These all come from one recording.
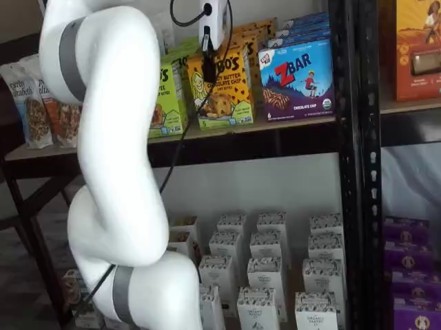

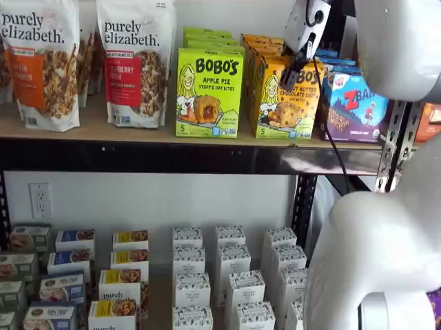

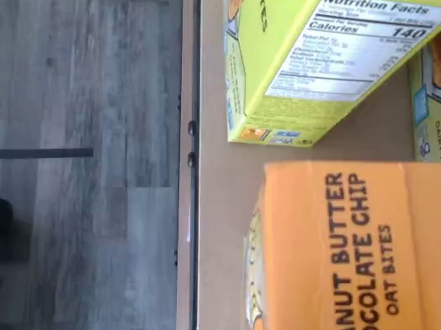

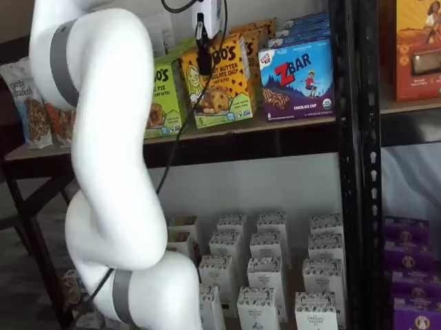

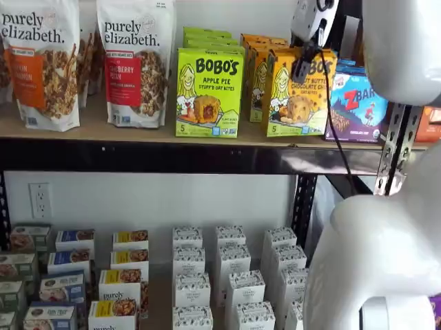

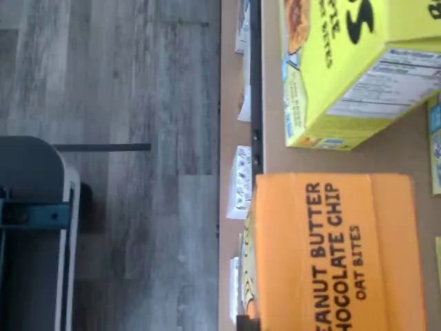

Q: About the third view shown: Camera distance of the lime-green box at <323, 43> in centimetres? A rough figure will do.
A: about 17 cm
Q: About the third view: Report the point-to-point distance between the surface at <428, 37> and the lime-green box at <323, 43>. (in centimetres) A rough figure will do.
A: about 3 cm
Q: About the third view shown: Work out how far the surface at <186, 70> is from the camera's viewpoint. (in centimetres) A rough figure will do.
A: about 101 cm
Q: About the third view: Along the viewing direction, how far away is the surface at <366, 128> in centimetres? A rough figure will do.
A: about 30 cm
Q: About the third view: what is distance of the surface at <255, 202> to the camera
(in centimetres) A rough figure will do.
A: about 28 cm
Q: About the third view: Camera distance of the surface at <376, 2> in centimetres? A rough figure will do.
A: about 15 cm
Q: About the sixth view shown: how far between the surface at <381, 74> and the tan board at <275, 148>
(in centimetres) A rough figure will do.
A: about 13 cm
